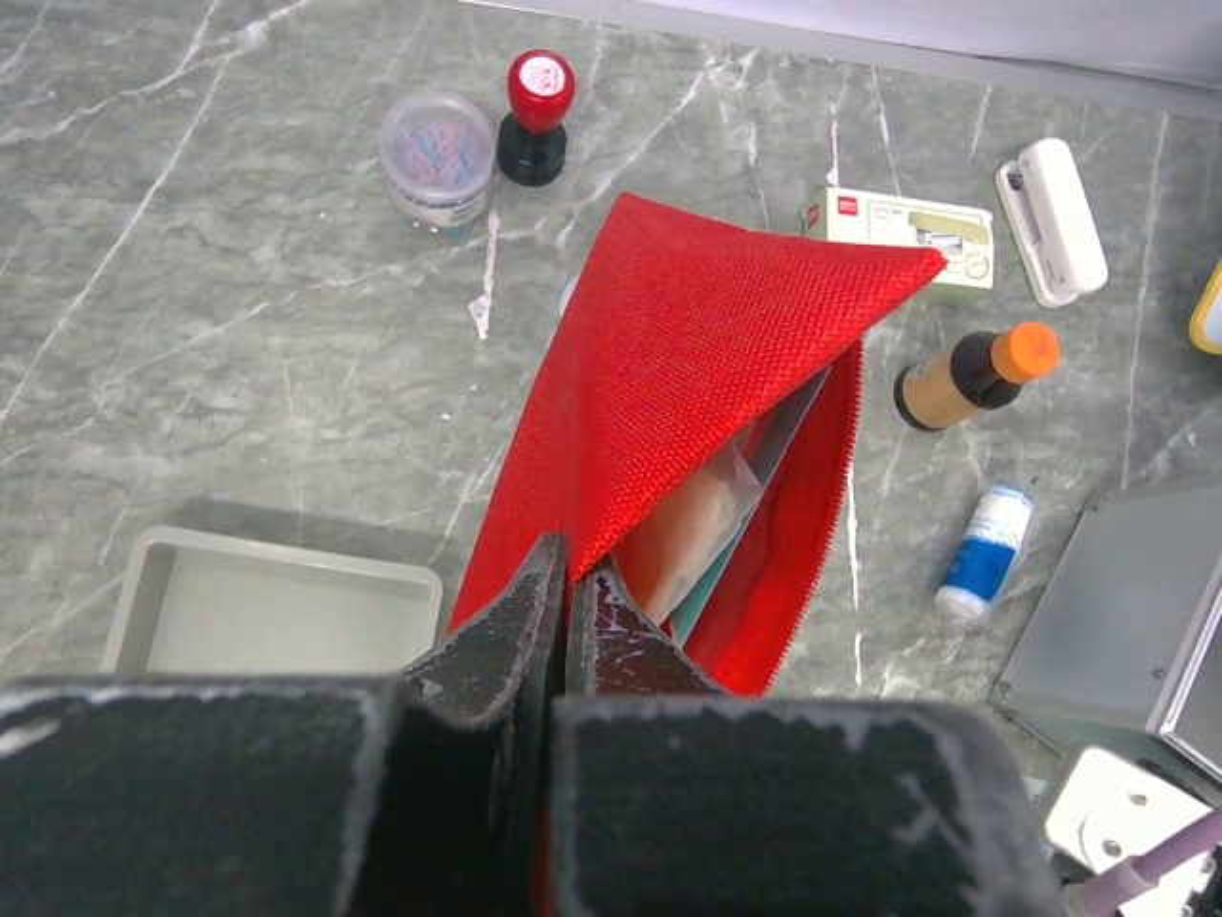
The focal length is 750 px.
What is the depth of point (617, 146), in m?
0.47
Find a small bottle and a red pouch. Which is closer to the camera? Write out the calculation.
Small bottle: pixel (978, 373), depth ≈ 40.4 cm
Red pouch: pixel (697, 319), depth ≈ 15.5 cm
Compare the depths: 15.5 < 40.4
Closer to the camera: red pouch
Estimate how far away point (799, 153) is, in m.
0.49
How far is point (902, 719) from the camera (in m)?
0.04
